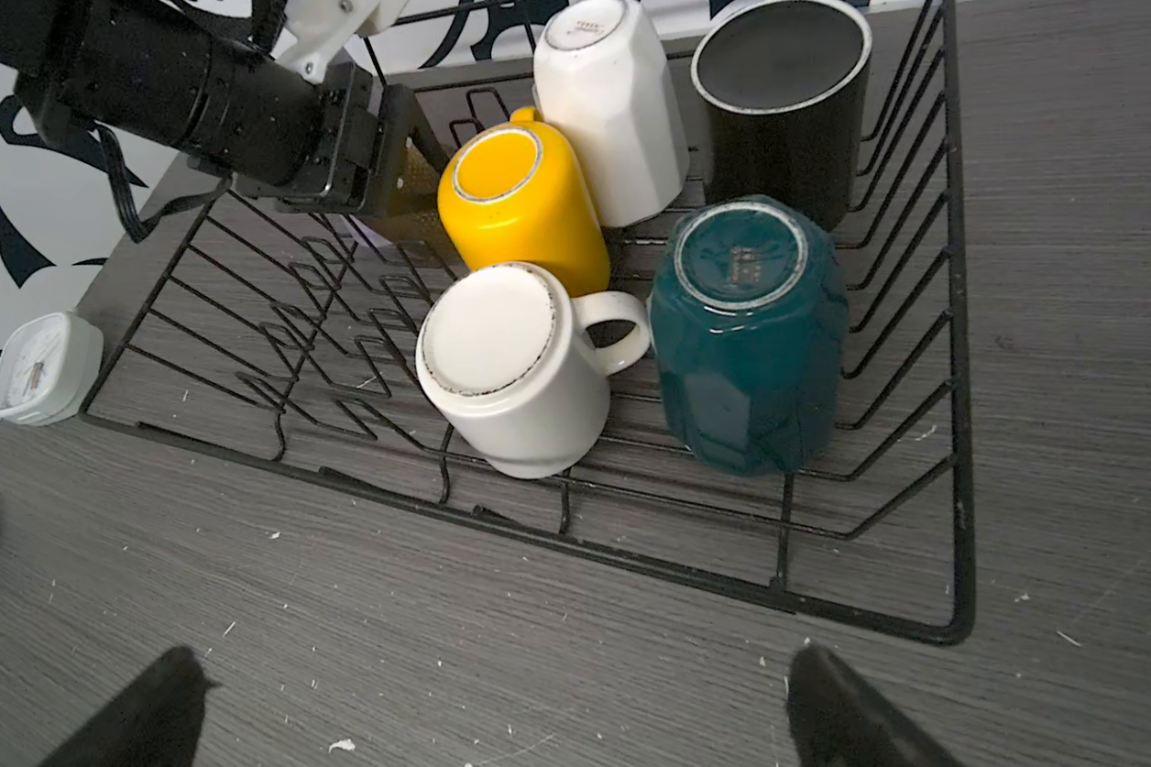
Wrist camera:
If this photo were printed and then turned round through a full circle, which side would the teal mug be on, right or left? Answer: Right.
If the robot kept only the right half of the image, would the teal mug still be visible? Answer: Yes.
